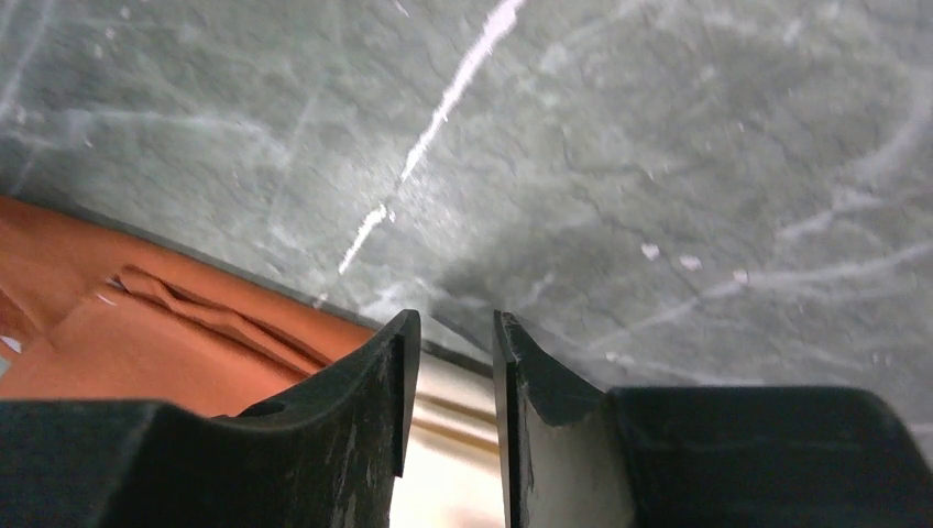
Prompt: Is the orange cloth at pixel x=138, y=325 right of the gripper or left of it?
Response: To center on the orange cloth at pixel x=138, y=325, the arm must translate left.

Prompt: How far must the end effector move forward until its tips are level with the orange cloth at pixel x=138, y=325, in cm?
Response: Projected onto the approach axis, the distance from the fingertips to the orange cloth at pixel x=138, y=325 comes to 1.8 centimeters.

